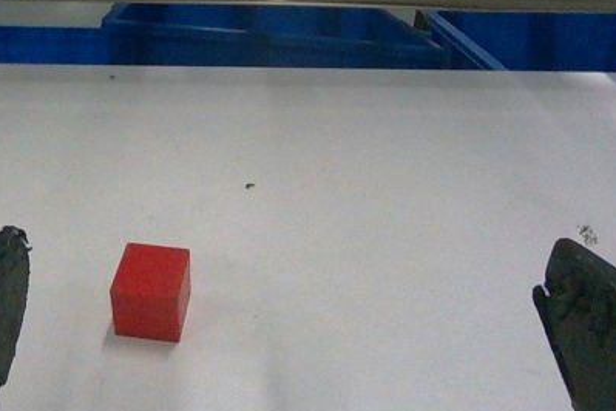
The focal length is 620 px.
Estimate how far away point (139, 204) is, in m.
0.422
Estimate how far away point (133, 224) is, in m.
0.404
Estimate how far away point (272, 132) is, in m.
0.505
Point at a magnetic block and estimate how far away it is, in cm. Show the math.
Location: (150, 286)
Edge pixels: (144, 337), (155, 246)
Apparent size = sqrt((155 - 144)**2 + (337 - 246)**2) = 92 px
Real size ~ 4.6 cm
Distance = focal length * real size / apparent size = 620 * 4.6 / 92 = 31.0 cm
